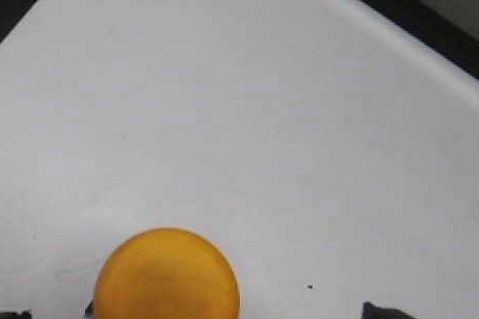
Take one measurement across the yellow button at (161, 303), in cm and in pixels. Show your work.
Actual span ≈ 3.8 cm
Edges: (94, 303), (239, 303)
Span in the image = 239 - 94 = 145 px
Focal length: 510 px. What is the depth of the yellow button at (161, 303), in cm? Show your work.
Depth = focal length * actual span / span in the image = 510 * 3.8 / 145 = 13.4 cm
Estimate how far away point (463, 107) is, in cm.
25.2
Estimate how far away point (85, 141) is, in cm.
21.5
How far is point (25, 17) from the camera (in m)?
0.223
